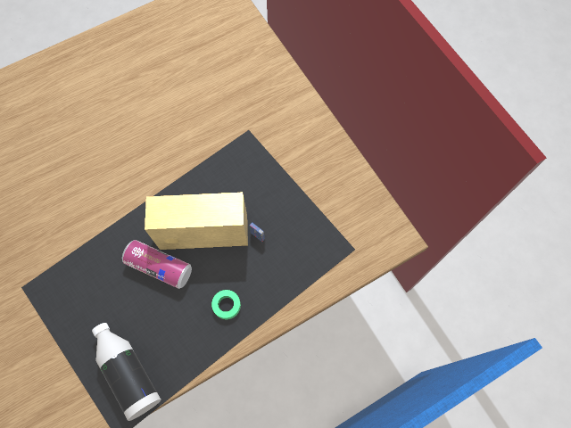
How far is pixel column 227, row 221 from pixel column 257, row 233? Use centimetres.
10.4
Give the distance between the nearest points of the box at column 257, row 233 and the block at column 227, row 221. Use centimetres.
0.6
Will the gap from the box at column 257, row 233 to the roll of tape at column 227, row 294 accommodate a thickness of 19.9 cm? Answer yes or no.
No
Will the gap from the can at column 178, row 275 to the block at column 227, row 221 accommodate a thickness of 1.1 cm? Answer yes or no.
No
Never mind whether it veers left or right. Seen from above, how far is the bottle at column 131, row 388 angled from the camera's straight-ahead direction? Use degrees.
35
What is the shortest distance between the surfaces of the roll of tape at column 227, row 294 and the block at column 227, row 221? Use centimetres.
9.7
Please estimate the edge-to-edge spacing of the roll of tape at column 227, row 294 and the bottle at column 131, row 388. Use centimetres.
16.6
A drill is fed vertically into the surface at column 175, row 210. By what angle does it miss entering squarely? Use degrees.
0
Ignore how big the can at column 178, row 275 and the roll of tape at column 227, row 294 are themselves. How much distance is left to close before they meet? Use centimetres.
6.7
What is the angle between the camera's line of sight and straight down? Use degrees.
21
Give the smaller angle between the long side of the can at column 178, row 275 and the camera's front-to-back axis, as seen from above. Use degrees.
66
